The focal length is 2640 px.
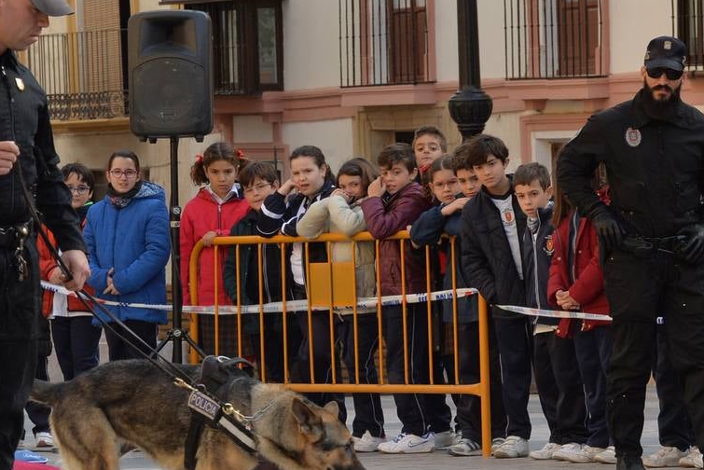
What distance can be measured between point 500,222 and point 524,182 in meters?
0.31

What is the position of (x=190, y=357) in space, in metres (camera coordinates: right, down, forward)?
(-1.12, 0.85, 18.31)

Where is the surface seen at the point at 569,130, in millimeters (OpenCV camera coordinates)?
(2940, -1420, 35722)

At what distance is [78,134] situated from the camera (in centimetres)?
4430

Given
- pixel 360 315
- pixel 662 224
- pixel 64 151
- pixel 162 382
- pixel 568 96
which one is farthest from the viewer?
pixel 64 151

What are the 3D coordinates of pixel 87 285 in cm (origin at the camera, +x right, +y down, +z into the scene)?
(-183, 35, 1825)

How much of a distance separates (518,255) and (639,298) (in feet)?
6.88

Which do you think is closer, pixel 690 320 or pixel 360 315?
pixel 690 320

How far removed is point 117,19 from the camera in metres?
44.0

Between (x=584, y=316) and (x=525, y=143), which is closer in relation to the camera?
(x=584, y=316)

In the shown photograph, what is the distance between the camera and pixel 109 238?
58.7 feet

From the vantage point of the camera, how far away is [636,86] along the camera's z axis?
34.5m

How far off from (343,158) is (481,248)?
77.9ft

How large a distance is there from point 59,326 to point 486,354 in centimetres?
349

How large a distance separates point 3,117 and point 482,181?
257 inches

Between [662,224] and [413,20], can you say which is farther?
[413,20]

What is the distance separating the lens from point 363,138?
1545 inches

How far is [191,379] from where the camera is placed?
1030 cm

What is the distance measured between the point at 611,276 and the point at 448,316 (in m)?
2.74

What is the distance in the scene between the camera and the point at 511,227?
15.6m

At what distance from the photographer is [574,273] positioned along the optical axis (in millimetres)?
15189

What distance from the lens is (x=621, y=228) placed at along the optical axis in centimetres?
1368

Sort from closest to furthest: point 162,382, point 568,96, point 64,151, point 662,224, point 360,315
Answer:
point 162,382 < point 662,224 < point 360,315 < point 568,96 < point 64,151
